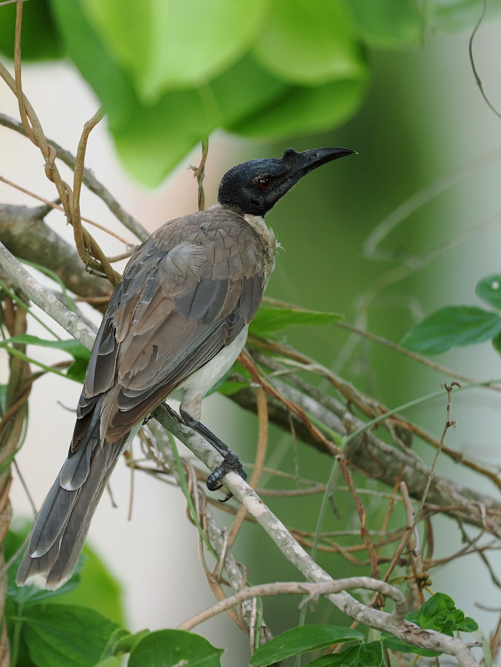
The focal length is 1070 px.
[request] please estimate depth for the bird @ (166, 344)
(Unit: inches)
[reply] 22.1
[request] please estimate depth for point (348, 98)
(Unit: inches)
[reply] 24.5
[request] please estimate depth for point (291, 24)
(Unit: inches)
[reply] 22.2
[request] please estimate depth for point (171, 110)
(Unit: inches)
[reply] 22.9
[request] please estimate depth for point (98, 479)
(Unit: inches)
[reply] 20.3
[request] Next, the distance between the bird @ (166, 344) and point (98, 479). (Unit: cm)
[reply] 8.4
